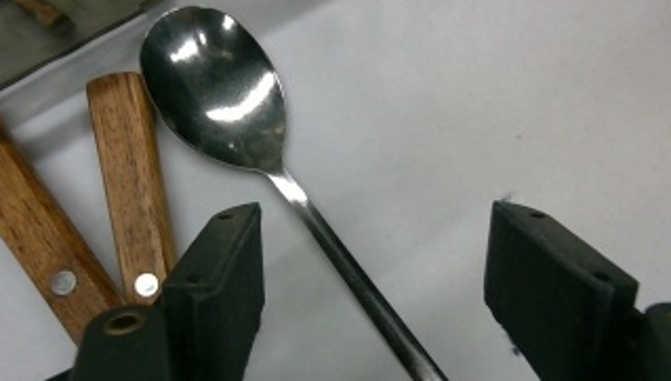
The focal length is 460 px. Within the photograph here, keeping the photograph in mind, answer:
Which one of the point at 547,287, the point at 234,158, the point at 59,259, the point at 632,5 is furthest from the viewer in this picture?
the point at 632,5

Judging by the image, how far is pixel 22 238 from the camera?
116 mm

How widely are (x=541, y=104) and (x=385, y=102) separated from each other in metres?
0.053

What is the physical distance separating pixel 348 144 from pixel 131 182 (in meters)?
0.064

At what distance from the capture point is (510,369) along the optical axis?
0.437 ft

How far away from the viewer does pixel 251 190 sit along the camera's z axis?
138 mm

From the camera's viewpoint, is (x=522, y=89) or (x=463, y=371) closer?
(x=463, y=371)

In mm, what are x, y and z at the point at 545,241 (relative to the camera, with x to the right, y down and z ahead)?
(33, 8, 72)

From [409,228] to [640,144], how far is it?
3.41 inches

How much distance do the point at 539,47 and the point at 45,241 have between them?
163 mm

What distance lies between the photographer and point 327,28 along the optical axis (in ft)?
0.497

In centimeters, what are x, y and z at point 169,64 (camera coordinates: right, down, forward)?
(-4.8, -3.6, 13.2)

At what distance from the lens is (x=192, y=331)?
0.066 m

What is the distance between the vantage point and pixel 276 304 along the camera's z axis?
131mm

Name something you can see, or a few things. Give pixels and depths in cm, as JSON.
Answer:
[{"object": "spoon", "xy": [219, 83], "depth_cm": 13.5}]

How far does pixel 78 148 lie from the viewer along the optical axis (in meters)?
0.135

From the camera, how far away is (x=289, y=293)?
0.433 ft
